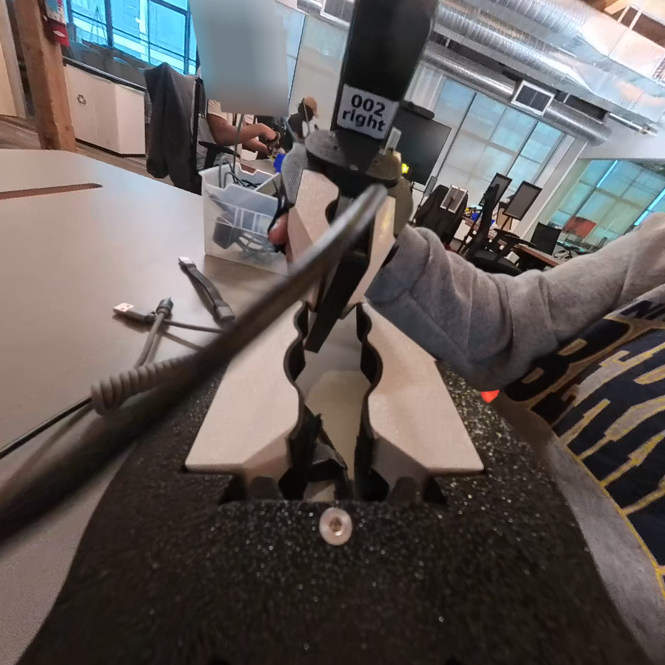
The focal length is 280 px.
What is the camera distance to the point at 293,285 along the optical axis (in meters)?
0.096

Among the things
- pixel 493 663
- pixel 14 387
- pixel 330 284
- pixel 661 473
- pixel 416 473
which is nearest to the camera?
pixel 493 663

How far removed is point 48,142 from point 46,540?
392.8cm

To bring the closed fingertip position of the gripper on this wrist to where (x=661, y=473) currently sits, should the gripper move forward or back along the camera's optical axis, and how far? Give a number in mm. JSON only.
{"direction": "forward", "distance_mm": 49}

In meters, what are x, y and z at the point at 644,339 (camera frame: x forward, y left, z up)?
(0.252, -0.282, -0.007)

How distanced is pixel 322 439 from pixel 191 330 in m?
0.155

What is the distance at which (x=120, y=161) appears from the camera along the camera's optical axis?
10.613ft

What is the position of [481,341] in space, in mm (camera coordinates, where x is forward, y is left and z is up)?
(330, -177, -10)

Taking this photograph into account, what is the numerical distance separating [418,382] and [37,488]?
0.181 meters

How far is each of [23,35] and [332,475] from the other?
3.985 metres

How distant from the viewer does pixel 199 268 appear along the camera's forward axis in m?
0.354

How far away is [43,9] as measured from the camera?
214.4 centimetres

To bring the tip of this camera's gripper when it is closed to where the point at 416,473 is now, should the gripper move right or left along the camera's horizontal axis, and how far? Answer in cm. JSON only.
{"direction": "right", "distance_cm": 1.9}

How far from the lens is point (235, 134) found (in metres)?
1.711

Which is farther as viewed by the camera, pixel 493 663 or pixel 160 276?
pixel 160 276

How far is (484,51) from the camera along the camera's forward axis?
4.028 m

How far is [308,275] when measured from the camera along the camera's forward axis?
0.321 ft

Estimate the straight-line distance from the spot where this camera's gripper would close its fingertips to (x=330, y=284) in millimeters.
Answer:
33

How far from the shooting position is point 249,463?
0.064 metres

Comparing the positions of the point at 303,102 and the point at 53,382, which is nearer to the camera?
the point at 53,382

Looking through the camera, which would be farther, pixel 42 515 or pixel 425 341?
pixel 425 341

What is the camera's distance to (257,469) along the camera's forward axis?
0.211 ft

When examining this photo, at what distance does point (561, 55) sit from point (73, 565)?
19.737 ft

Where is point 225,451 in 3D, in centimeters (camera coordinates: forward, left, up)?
(6.6, 2.5, -2.8)

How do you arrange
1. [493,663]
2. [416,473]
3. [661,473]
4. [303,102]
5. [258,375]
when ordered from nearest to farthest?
[493,663], [416,473], [258,375], [661,473], [303,102]

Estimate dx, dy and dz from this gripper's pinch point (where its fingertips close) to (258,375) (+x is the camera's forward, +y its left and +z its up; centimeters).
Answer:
(-6.4, 2.3, -2.8)

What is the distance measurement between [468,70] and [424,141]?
57.21 inches
